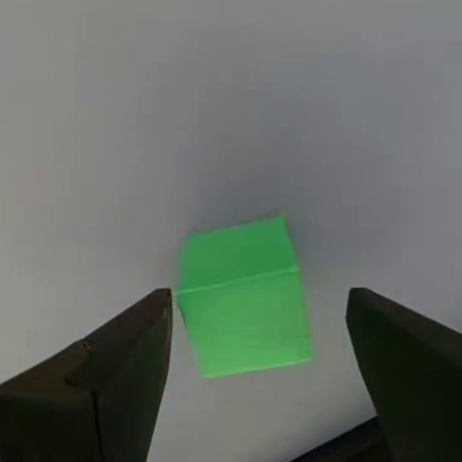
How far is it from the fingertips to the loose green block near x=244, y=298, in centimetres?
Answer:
0.9 cm
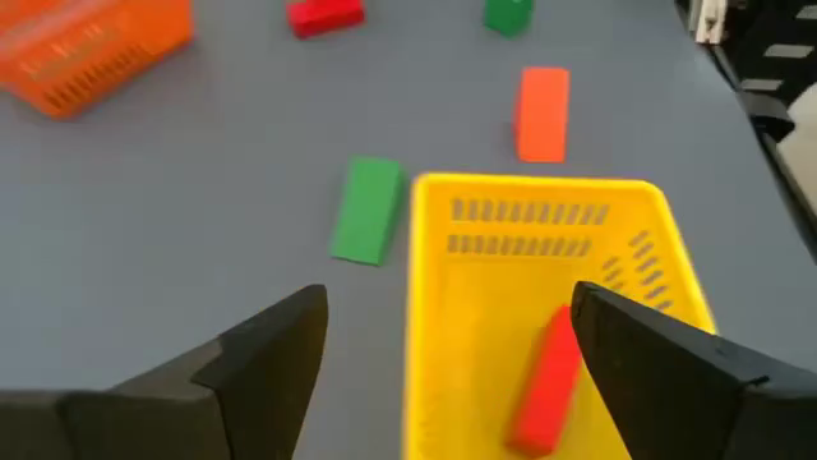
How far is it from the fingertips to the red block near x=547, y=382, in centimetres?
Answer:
9.5 cm
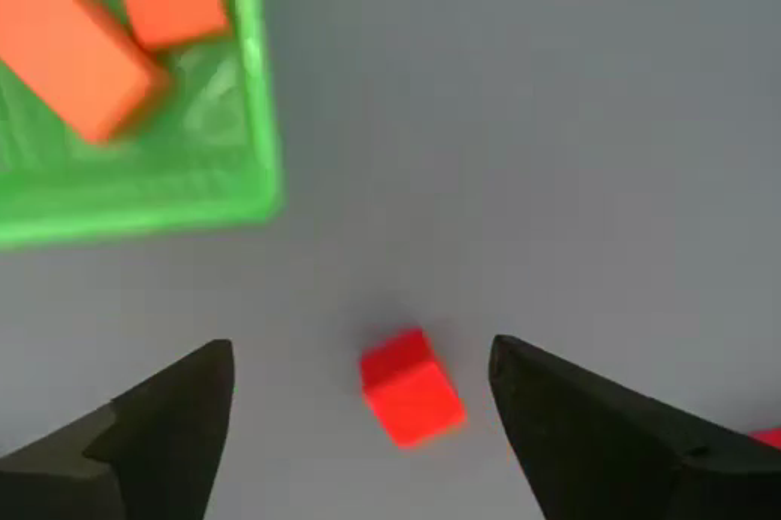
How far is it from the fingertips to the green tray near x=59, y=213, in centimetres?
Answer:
10.0 cm
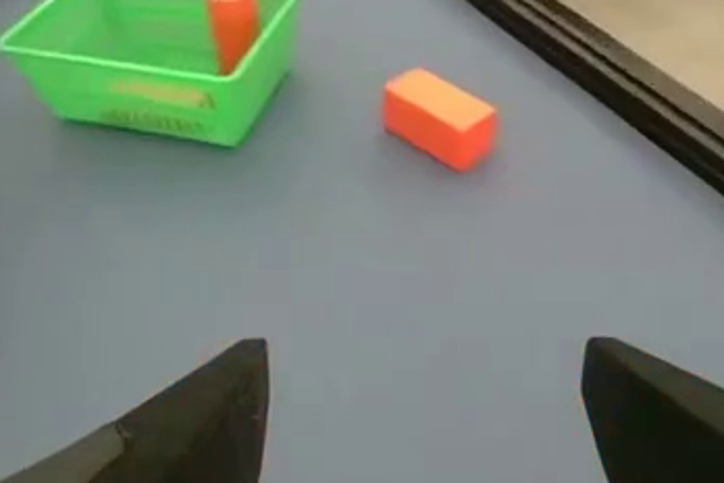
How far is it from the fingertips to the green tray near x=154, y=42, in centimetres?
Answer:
41.3 cm
